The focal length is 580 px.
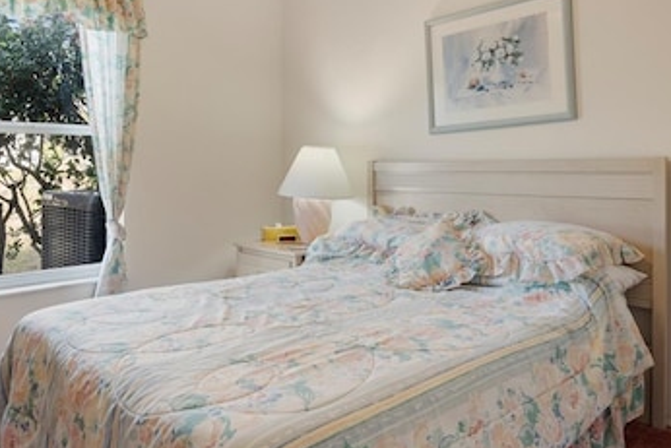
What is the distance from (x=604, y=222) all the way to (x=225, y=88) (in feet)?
8.11

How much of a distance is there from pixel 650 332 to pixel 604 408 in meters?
0.66

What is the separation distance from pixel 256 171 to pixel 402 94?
1263 mm

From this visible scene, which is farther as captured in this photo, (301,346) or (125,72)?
(125,72)

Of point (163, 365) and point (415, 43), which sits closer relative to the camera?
point (163, 365)

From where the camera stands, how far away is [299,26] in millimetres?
3994

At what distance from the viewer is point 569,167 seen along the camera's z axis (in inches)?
105

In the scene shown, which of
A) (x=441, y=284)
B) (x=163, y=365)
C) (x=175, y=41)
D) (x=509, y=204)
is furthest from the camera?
(x=175, y=41)

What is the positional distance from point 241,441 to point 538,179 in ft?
6.87

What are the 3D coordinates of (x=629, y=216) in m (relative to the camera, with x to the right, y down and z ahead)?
(1.26, -0.04, 2.53)

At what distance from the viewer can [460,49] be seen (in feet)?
9.95

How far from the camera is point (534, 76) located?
2.80m

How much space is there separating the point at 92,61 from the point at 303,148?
1389mm

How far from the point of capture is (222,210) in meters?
3.89

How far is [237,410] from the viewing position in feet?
4.21

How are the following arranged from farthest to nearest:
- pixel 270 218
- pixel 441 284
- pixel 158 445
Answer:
pixel 270 218
pixel 441 284
pixel 158 445

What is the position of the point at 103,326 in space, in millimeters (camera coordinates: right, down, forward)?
(-749, 325, 1869)

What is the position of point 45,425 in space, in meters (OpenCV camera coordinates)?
(-0.89, 0.61, 1.80)

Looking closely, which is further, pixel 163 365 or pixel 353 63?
pixel 353 63

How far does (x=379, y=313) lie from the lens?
207 centimetres

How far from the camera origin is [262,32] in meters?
4.02

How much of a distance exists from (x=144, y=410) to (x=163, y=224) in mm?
2358

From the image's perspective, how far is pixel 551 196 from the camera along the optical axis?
2.75 m
